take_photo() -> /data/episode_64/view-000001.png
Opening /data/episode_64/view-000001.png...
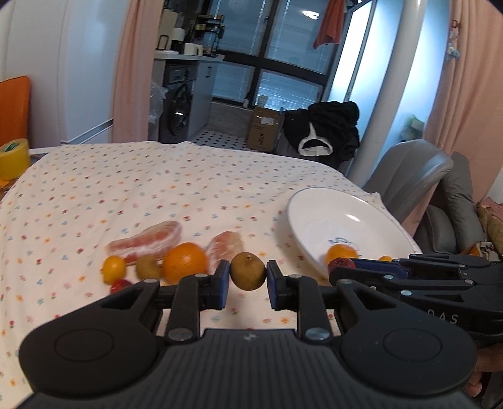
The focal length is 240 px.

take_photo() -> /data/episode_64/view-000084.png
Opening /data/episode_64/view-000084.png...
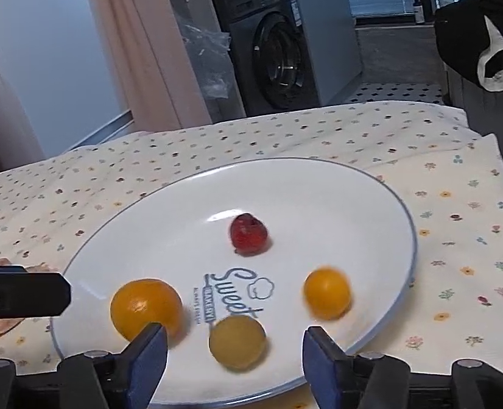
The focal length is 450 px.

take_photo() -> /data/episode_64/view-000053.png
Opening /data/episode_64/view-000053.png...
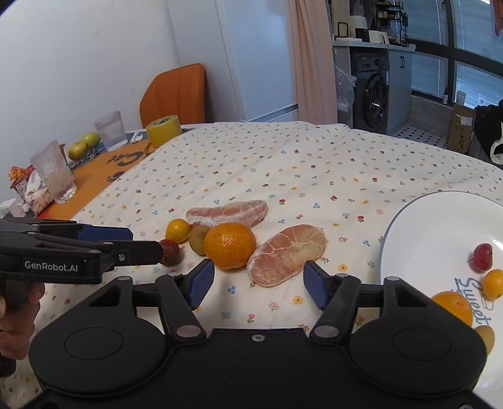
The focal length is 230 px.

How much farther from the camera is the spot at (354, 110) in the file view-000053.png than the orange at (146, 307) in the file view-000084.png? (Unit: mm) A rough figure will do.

1171

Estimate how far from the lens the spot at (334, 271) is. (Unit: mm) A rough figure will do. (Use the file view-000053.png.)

184

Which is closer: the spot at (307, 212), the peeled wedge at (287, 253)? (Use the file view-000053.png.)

peeled wedge at (287, 253)

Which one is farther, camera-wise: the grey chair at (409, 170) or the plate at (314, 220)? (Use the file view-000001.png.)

grey chair

